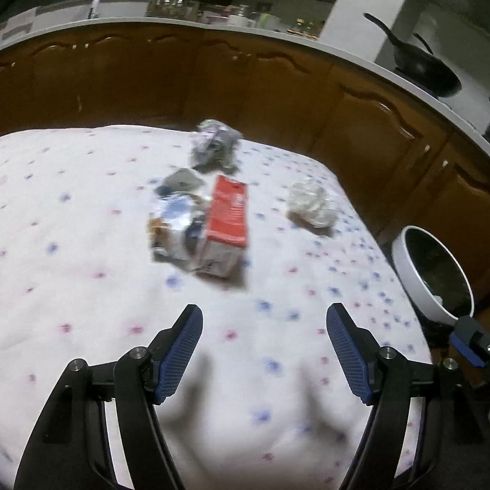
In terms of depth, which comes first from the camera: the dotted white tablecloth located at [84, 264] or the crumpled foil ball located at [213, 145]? The dotted white tablecloth is closer to the camera.
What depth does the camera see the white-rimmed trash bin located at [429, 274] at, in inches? Approximately 15.9 in.
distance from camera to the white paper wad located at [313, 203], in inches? The camera is 10.5 in from the white paper wad located at [313, 203].
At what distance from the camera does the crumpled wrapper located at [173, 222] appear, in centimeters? Close to 17.3 cm.
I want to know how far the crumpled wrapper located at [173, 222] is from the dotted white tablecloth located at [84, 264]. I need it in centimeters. Close to 9.0 cm.
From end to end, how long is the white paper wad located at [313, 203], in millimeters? About 70 mm, I think.
